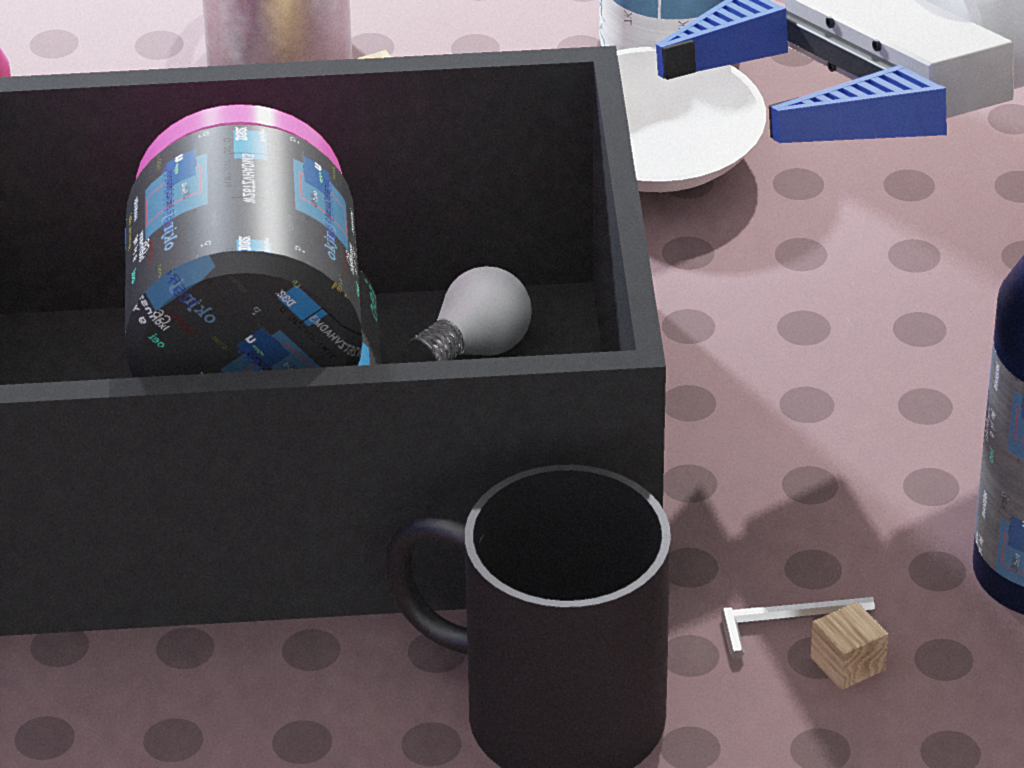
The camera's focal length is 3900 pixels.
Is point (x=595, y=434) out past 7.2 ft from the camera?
no
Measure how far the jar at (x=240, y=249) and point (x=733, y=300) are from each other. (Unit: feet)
About 1.0 ft, straight-line.
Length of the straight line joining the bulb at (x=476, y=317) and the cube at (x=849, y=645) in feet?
0.8 ft or so.
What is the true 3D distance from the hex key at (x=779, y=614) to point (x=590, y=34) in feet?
1.3 ft or so.
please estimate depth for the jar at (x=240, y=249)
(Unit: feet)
4.7 ft, roughly.
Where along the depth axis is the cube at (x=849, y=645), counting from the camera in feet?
About 4.8 ft from the camera.
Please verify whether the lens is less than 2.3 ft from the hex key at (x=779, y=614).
no
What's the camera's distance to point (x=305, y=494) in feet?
Around 4.8 ft.
